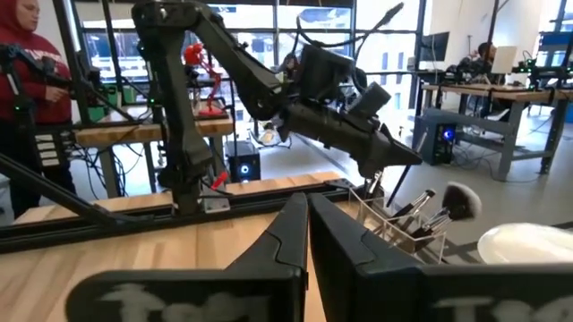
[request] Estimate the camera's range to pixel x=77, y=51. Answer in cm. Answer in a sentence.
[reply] The distance between the lens and pixel x=77, y=51 is 145.9 cm.
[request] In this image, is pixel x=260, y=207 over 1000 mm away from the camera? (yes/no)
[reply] no
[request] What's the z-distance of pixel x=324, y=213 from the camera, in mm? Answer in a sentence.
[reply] Pixel x=324, y=213 is at a depth of 87 mm.
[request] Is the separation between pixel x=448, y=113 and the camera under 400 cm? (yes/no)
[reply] yes
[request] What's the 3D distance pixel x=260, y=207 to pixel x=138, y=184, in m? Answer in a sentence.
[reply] In the real scene, pixel x=260, y=207 and pixel x=138, y=184 are separated by 1.750 m, point to point.
